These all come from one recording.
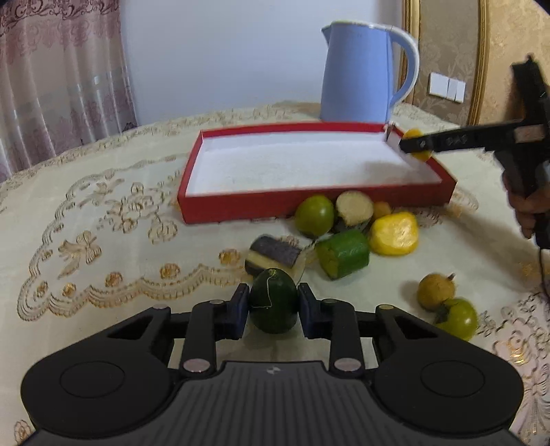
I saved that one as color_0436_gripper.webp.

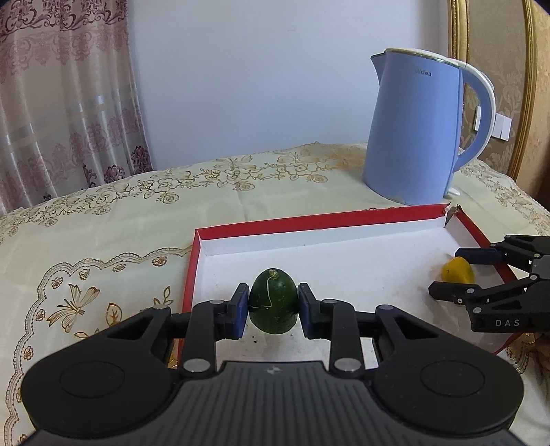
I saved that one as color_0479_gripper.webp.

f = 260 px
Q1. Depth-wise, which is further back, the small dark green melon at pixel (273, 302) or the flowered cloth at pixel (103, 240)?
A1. The more distant is the flowered cloth.

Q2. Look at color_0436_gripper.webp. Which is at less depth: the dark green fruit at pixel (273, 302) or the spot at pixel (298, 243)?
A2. It looks like the dark green fruit at pixel (273, 302) is nearer.

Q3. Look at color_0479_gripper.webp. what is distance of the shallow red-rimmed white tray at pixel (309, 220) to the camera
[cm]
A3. Estimated at 26.5 centimeters.

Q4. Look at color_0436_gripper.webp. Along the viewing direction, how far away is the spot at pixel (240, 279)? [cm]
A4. 19.6 centimeters.

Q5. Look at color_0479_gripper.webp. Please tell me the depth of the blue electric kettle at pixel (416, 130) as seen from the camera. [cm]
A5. Its depth is about 29.7 centimeters.

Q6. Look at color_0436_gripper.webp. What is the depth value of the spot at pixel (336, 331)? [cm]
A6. Approximately 7.9 centimeters.

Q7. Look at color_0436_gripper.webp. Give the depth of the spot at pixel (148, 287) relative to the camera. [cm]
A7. About 18.7 centimeters from the camera.

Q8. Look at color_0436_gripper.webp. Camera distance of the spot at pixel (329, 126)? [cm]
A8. The camera is 39.0 centimeters from the spot at pixel (329, 126).

